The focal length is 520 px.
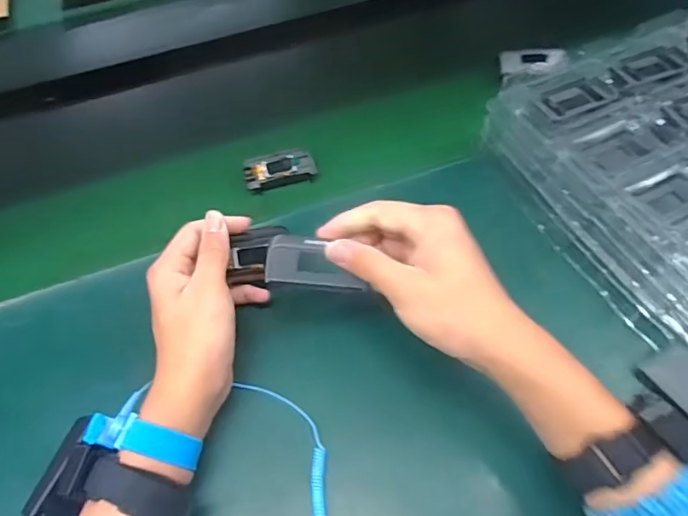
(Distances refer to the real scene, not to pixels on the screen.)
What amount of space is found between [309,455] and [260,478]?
37 mm

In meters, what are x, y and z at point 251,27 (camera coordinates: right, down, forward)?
(-0.161, -0.396, 0.874)

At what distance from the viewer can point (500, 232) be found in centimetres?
53.6

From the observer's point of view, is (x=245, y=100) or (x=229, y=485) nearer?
(x=229, y=485)

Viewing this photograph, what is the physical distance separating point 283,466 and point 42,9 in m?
0.780

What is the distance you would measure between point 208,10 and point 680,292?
77.1 centimetres

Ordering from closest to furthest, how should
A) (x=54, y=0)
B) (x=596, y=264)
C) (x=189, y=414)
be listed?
1. (x=189, y=414)
2. (x=596, y=264)
3. (x=54, y=0)

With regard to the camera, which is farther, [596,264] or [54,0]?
[54,0]

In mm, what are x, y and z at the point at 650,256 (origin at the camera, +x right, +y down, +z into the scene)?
(232, -2, 422)

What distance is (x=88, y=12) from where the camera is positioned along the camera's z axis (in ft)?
2.536

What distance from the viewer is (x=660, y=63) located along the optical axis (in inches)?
20.93

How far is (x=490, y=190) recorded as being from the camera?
0.531m

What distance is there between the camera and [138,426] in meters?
0.340

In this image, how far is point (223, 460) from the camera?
0.370 meters

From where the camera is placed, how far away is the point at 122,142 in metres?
1.010

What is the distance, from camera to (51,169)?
909 millimetres

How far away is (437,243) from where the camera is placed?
0.353m

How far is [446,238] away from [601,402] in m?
0.130

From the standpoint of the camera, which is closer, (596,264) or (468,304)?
(468,304)

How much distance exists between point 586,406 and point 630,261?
6.55 inches

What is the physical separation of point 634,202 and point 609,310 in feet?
0.297

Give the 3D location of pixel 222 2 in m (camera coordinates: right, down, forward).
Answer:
(-0.204, -0.423, 0.836)

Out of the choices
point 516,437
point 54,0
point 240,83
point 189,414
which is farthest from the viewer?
point 240,83
